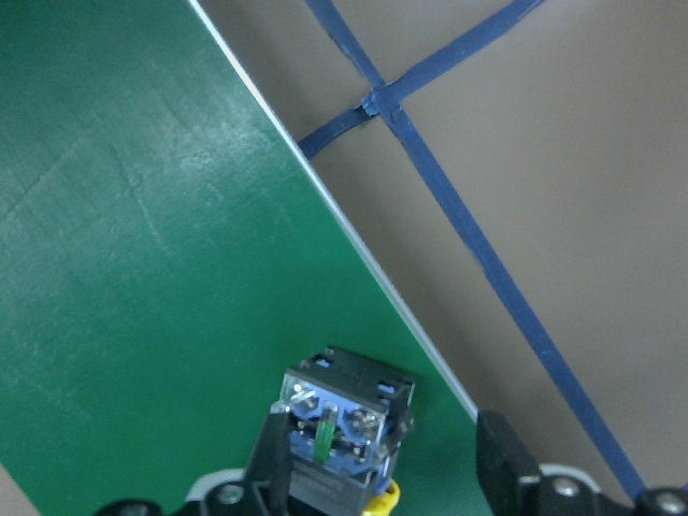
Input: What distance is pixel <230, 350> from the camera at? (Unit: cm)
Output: 17.1 cm
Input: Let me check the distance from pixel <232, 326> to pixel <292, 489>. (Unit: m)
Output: 0.055 m
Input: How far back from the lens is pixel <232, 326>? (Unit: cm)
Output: 17.0 cm
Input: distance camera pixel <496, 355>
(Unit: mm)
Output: 240 mm
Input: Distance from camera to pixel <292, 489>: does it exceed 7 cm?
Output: yes
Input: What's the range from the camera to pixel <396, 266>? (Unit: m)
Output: 0.237 m
